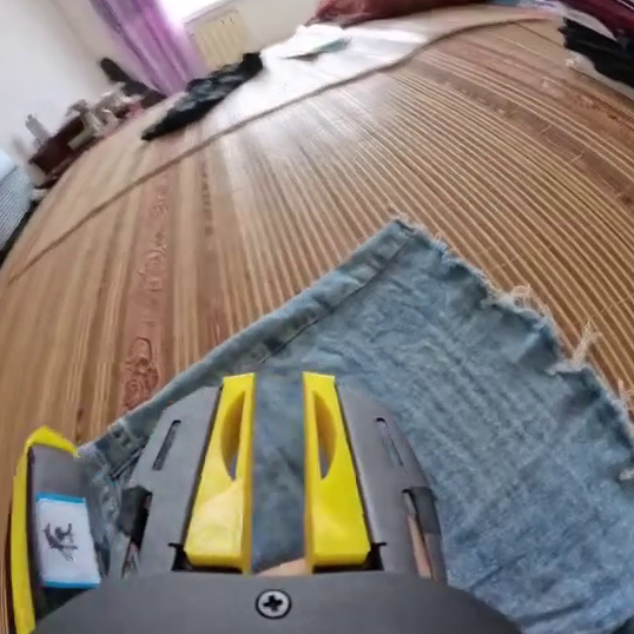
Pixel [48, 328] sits 18 inches from the camera.
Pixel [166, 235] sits 19 inches from the camera.
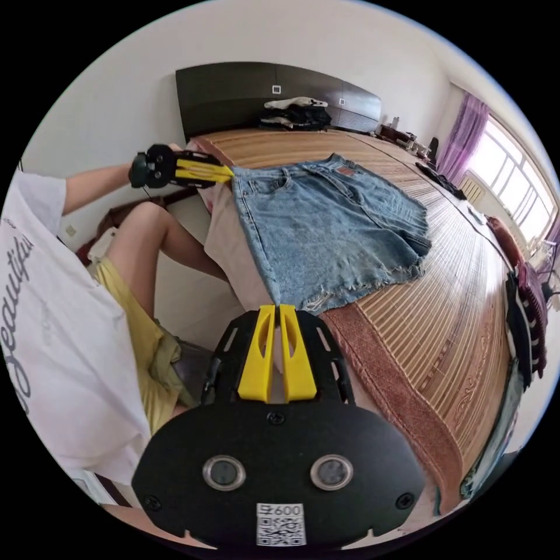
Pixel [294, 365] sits 3 inches from the camera.
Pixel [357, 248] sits 12 inches from the camera.
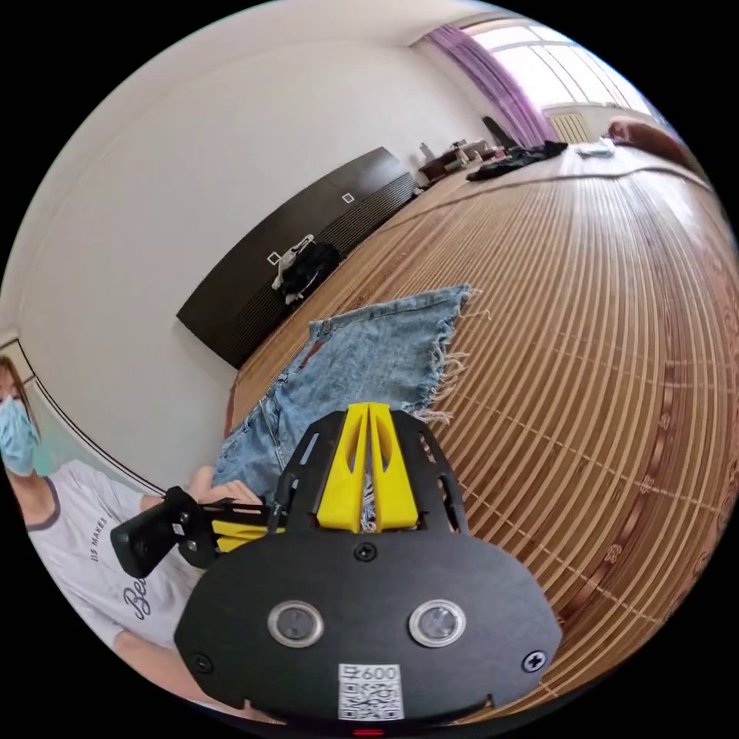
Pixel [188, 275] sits 44 inches from the camera.
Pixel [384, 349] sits 13 inches from the camera.
